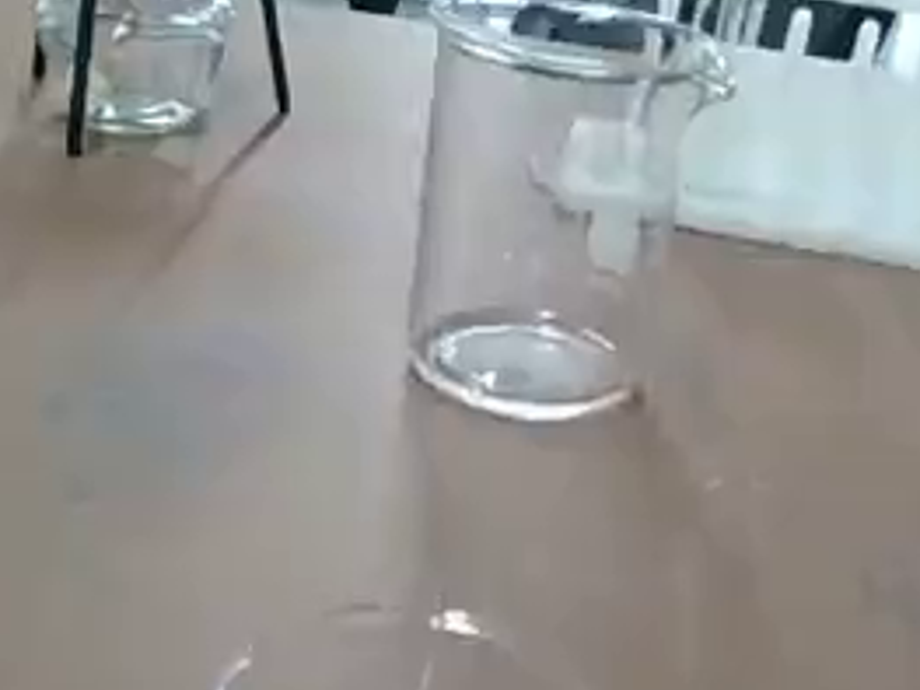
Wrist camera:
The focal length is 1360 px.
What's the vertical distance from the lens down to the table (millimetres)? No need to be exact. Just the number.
166
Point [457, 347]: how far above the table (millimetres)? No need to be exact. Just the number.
15
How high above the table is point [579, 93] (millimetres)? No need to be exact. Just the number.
90
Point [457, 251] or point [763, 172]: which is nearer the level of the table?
point [763, 172]
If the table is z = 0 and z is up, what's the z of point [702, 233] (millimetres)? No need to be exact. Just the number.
0
